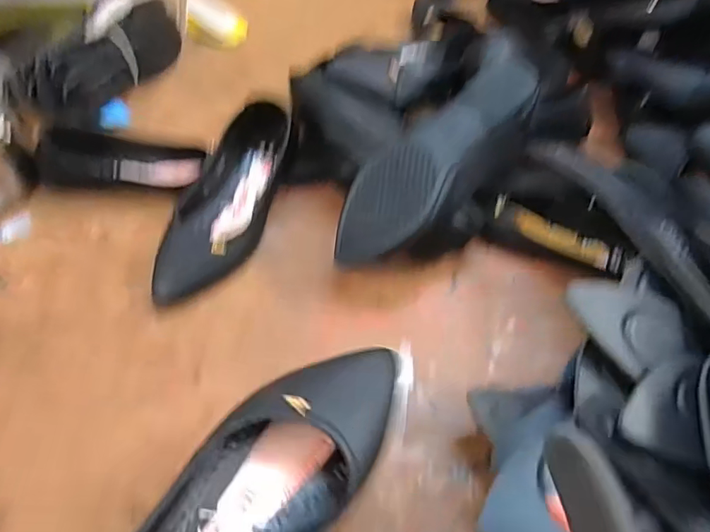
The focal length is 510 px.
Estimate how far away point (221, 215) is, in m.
0.500
